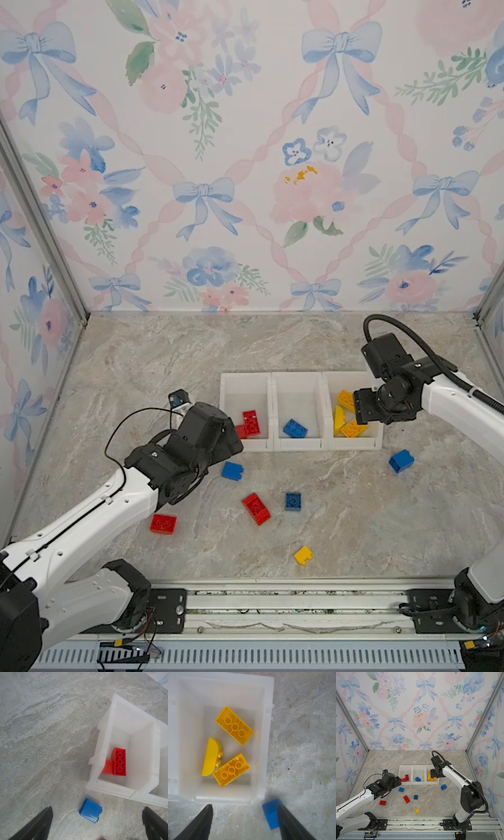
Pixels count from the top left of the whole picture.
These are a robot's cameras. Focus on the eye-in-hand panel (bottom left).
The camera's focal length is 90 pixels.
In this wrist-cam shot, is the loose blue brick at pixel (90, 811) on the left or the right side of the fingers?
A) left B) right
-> A
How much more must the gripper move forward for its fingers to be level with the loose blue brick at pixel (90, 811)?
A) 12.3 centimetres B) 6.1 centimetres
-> B
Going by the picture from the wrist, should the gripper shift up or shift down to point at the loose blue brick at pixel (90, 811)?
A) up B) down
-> B
